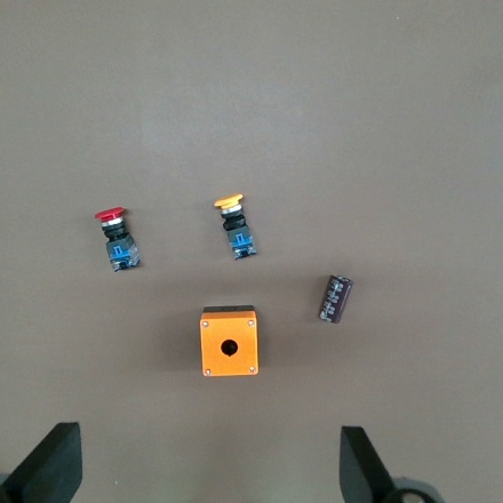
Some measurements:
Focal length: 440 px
For a grab at the centre of this view, which way would the grab be too far relative to the red-capped button at (x=112, y=214), left or right?
1. right
2. left
-> 1.
Which side of the image centre has room free of the red-capped button at (x=112, y=214), left or right?
1. left
2. right
-> 2.
